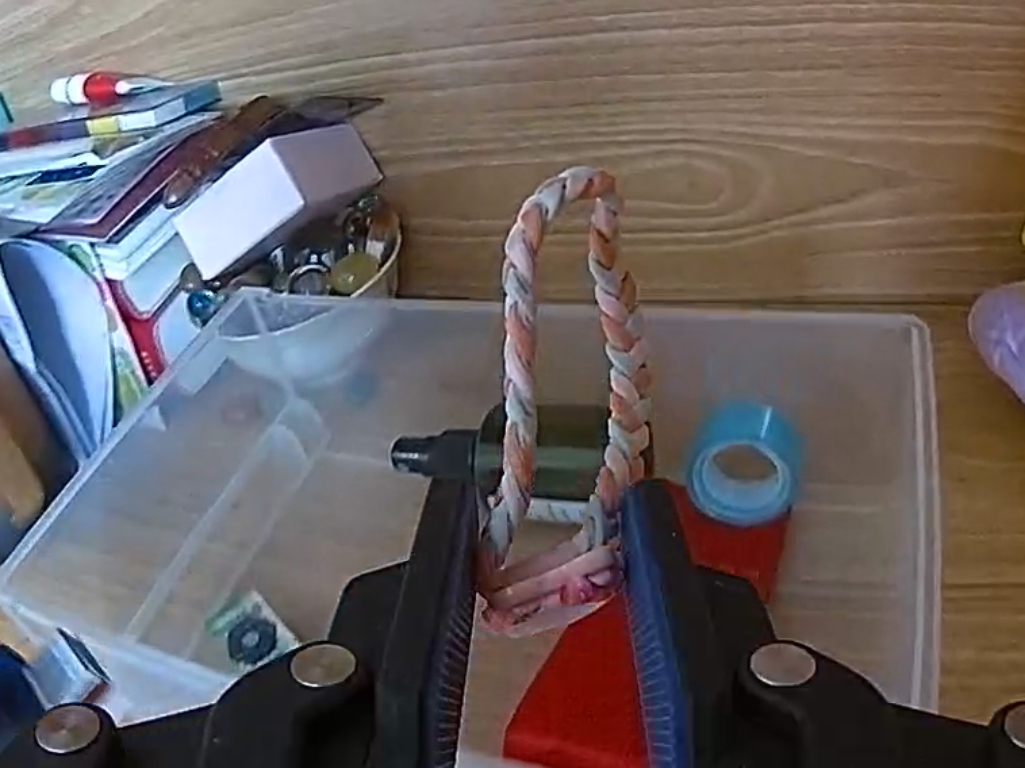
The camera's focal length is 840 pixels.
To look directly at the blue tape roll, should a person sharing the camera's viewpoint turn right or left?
right
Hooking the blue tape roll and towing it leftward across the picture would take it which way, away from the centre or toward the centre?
toward the centre
